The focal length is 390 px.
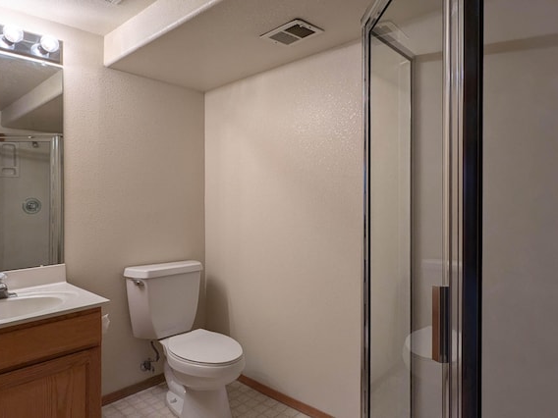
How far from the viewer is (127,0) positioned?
1949 mm

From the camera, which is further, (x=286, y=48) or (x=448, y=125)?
(x=286, y=48)

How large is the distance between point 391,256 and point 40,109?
6.37 ft

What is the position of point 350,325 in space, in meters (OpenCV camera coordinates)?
(0.38, 0.61, 2.08)

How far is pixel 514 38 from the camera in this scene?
4.87ft

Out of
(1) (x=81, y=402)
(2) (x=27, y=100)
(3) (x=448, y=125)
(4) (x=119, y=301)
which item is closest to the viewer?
(3) (x=448, y=125)

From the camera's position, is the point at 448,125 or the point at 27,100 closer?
the point at 448,125

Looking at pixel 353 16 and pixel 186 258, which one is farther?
pixel 186 258

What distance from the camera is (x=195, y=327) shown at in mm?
2872

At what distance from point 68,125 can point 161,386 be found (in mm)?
1732

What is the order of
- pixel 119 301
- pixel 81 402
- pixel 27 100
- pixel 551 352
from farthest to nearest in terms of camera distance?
pixel 119 301 → pixel 27 100 → pixel 81 402 → pixel 551 352

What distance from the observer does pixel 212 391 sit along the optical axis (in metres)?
2.11

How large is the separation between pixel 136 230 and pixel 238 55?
1.24m

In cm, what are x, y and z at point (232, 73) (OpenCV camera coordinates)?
(-29, -86, 249)

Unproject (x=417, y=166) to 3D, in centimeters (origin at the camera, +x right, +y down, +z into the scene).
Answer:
(48, -15, 136)

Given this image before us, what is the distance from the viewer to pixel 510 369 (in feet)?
5.00

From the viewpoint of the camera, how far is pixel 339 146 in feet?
6.95

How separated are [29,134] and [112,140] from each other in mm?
441

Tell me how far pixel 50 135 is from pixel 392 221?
1.84m

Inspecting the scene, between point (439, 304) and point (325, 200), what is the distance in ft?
3.91

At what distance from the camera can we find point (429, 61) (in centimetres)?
123

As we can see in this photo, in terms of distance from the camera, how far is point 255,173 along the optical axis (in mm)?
2554

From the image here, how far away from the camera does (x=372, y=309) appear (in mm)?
1600
